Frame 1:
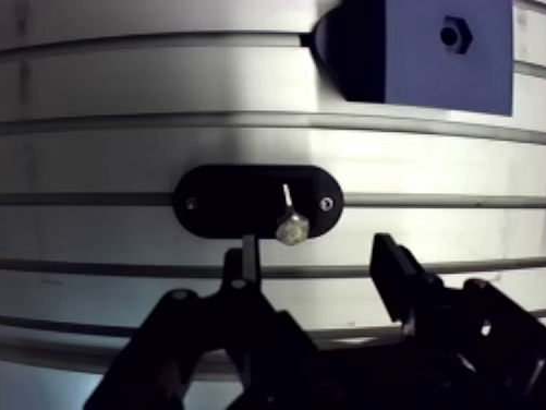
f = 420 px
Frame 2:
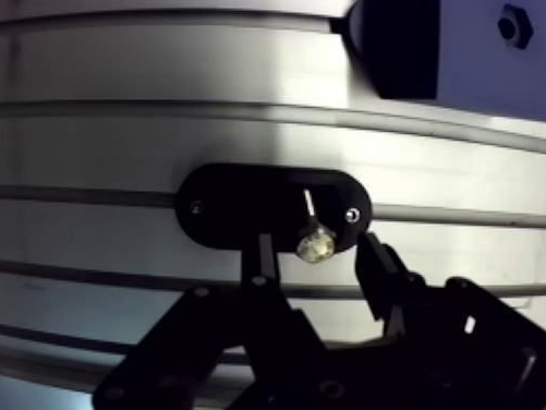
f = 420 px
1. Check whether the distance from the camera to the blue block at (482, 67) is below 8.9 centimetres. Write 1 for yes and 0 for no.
0
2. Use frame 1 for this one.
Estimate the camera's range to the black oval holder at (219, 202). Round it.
25 centimetres
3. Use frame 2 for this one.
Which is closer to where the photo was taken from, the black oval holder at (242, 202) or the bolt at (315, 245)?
the bolt
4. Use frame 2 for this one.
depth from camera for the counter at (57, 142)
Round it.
21 centimetres
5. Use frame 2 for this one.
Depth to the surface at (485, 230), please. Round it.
24 centimetres
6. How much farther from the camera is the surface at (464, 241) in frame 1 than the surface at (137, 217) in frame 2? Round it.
6 centimetres
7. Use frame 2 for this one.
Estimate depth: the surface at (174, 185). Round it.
22 centimetres
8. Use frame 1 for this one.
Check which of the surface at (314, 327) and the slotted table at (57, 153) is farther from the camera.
the surface at (314, 327)
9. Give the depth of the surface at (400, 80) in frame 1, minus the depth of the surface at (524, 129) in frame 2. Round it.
-4 centimetres
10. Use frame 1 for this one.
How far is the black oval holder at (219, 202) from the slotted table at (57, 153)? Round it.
11 centimetres
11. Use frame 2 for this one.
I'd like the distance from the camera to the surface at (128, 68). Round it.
20 centimetres
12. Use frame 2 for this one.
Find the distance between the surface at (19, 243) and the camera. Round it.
22 centimetres
